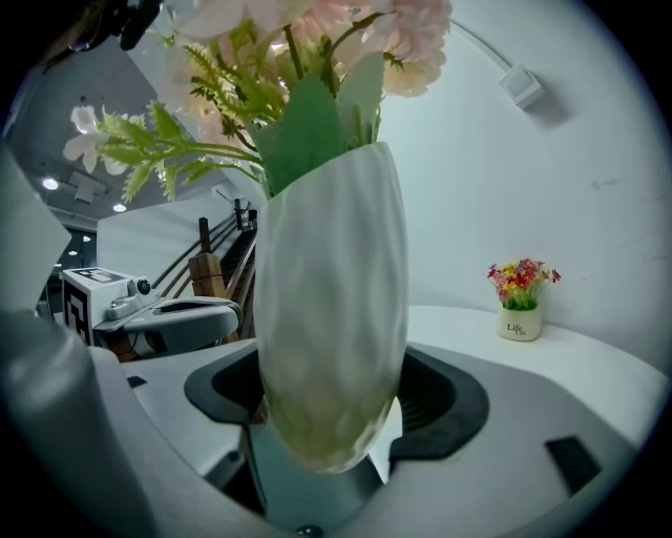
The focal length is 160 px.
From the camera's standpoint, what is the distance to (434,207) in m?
0.591

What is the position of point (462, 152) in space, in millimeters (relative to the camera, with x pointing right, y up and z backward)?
(425, 380, -374)

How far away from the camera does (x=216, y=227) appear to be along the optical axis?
3.335 meters

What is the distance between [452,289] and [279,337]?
0.750 metres

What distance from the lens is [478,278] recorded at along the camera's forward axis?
449 millimetres

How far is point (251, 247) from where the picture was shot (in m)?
1.859

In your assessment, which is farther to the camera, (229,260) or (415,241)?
(229,260)

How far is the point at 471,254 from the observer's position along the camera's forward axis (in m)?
0.462

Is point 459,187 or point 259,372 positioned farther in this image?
point 459,187

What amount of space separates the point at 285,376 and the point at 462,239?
67.2 centimetres

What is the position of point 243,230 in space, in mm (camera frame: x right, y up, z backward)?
(-2971, 1175, -4666)

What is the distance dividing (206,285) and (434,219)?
1.311 metres

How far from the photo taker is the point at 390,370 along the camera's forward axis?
5.7 cm

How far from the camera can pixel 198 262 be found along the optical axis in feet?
2.754

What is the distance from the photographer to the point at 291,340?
5.4cm

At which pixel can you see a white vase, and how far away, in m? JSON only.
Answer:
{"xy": [332, 314], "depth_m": 0.053}

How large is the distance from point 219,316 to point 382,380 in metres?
0.126

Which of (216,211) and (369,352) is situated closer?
(369,352)
